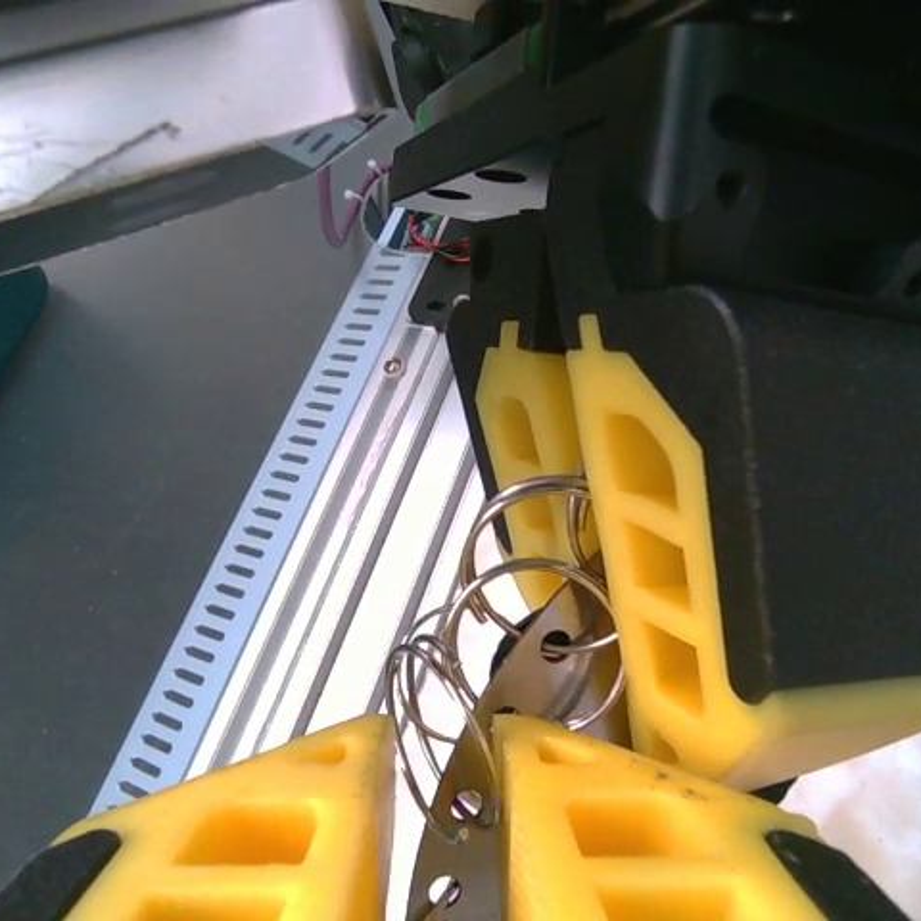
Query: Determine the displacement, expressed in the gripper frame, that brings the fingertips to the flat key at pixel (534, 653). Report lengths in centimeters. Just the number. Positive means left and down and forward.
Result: (-1.1, -0.9, 0.8)
